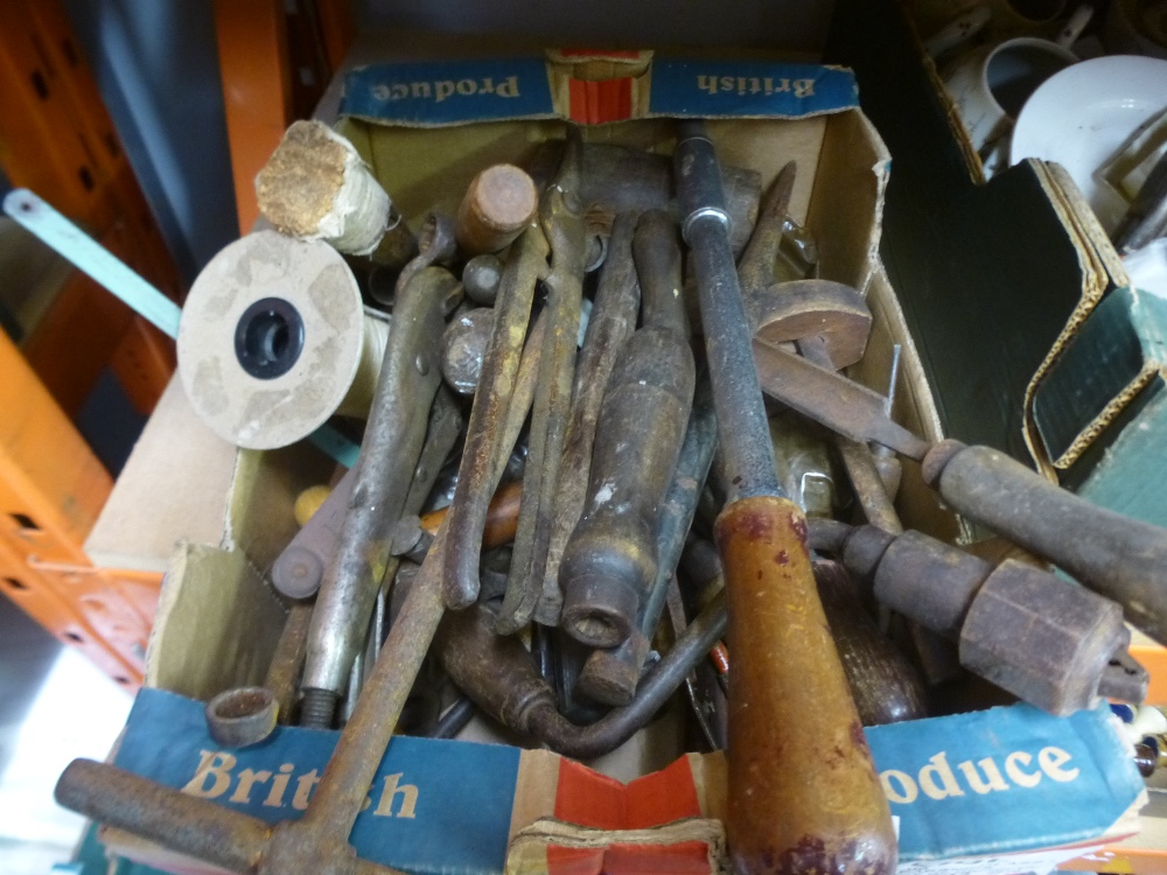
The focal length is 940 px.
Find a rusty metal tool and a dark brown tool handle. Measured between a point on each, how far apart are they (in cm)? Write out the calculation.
Rusty metal tool: pixel (549, 390), depth ~ 37.7 cm
Dark brown tool handle: pixel (627, 487), depth ~ 32.6 cm
Offset in the image plane ~ 4.6 cm
Depth offset = 37.7 - 32.6 = 5.1 cm
Total distance = sqrt(offset in the image plane**2 + depth offset**2) = sqrt(4.6**2 + 5.1**2) = 6.9 cm
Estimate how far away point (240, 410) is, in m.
0.395
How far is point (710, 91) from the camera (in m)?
0.479
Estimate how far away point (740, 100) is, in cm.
47.8
